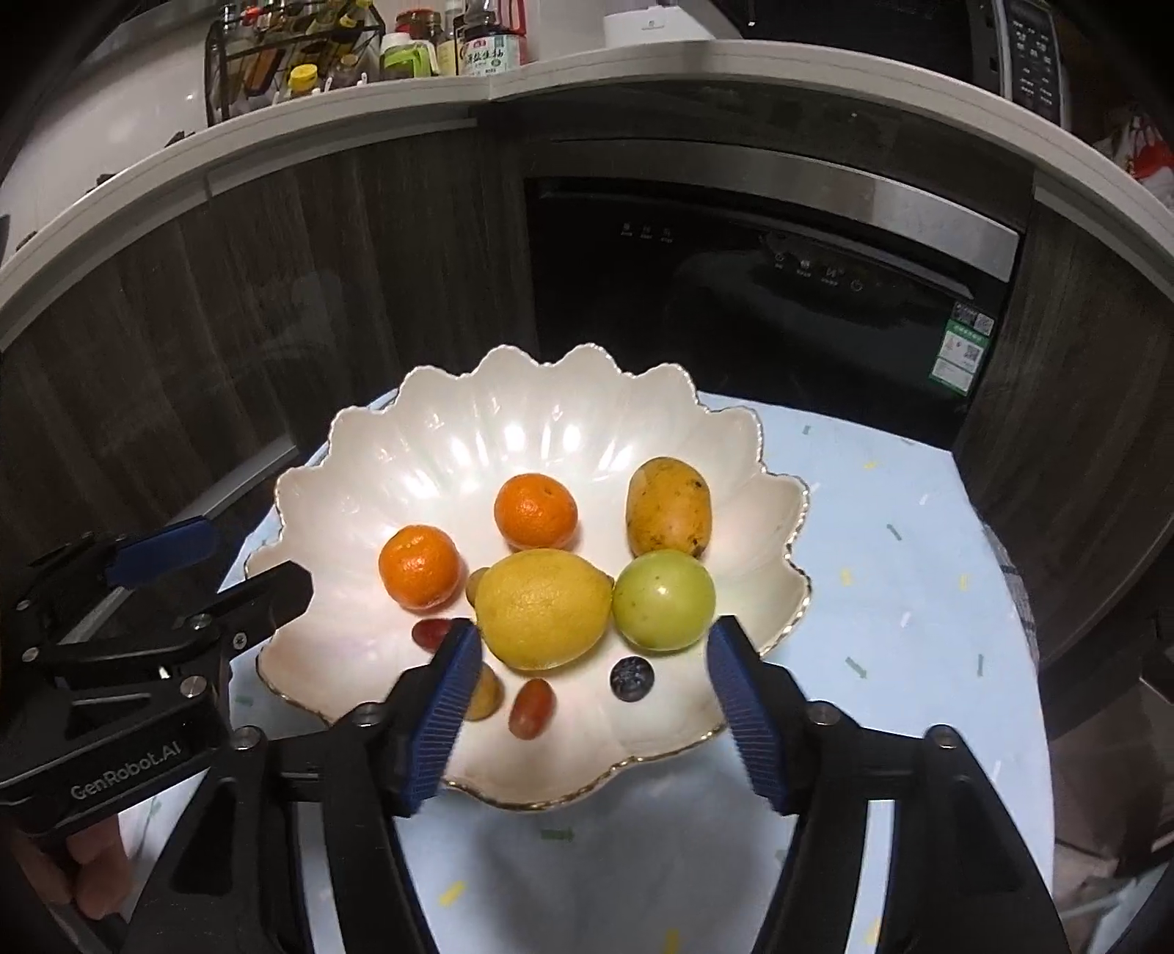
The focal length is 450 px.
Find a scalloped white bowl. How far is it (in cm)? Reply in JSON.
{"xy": [529, 412], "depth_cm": 30.4}
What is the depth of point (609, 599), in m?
0.195
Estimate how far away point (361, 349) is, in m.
0.493
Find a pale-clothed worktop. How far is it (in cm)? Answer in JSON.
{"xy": [918, 558], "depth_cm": 24.5}
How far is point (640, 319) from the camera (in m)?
0.536
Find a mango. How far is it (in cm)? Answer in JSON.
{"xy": [668, 507], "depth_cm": 23.2}
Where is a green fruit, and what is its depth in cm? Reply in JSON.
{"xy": [665, 599], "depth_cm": 19.1}
